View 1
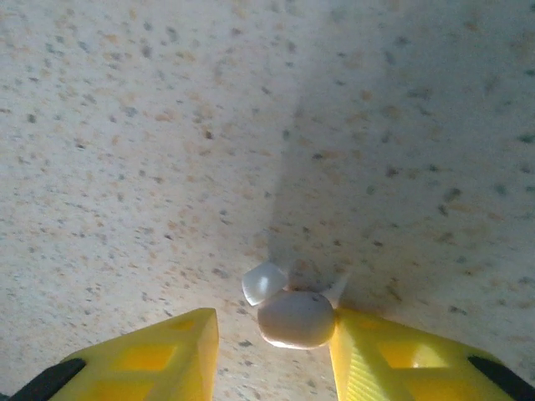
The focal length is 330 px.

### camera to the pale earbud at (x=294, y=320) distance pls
~3.3 inches.

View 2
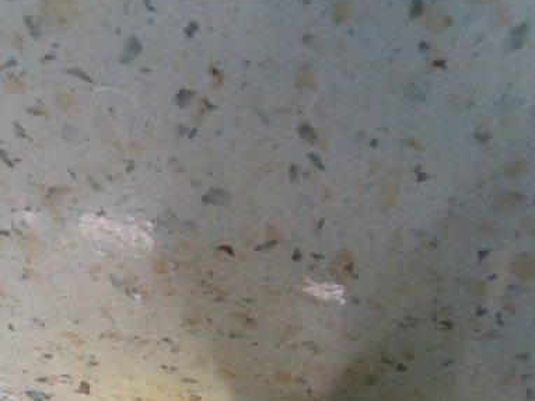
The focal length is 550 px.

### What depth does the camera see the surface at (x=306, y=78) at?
~2.5 inches.

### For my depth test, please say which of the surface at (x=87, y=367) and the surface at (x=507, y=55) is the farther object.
The surface at (x=87, y=367).

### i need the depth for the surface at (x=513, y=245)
~2.8 inches.

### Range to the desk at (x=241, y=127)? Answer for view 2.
~2.7 inches.

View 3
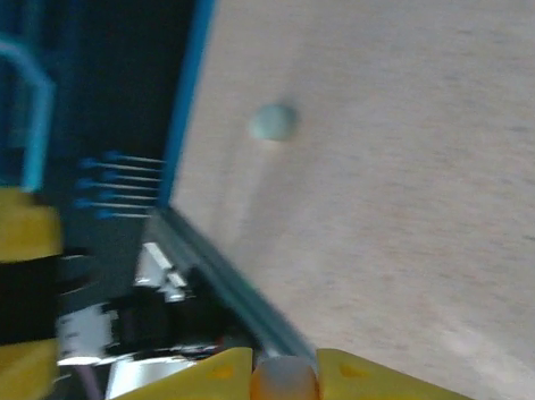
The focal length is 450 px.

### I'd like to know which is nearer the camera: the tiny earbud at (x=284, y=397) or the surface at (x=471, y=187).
The tiny earbud at (x=284, y=397).

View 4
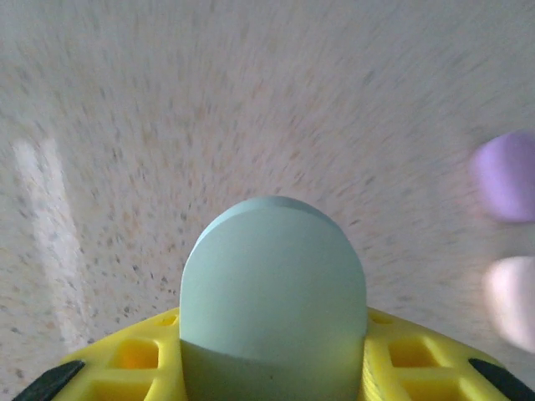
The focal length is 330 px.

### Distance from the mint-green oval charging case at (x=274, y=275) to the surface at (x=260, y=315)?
~0.3 inches.

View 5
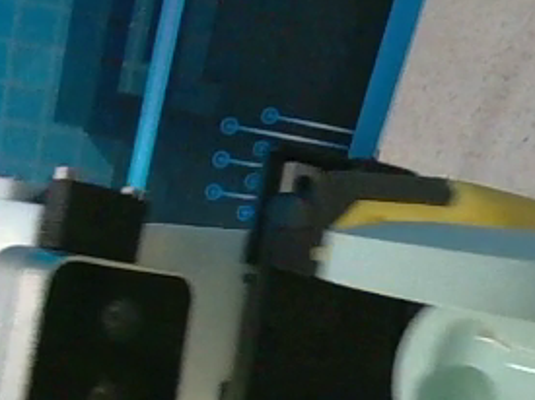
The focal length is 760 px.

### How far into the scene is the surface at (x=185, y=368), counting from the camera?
~7.8 inches.

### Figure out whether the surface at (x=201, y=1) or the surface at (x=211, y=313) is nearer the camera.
The surface at (x=211, y=313).

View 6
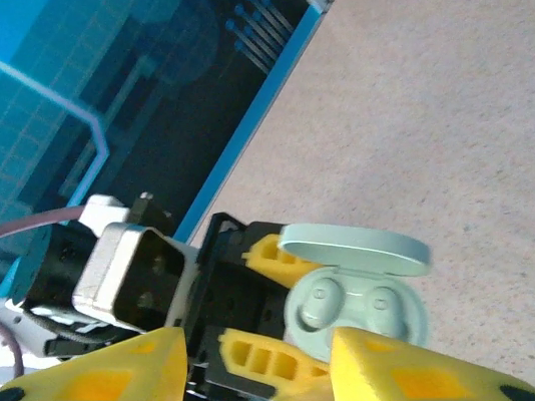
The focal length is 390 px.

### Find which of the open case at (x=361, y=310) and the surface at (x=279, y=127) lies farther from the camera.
The surface at (x=279, y=127).

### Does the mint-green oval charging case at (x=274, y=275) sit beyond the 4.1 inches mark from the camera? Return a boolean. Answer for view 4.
False

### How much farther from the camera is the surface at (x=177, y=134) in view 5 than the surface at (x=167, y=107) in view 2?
28.1 inches.

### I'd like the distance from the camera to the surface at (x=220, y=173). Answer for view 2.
~2.8 inches.

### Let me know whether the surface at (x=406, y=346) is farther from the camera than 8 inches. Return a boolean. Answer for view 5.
False

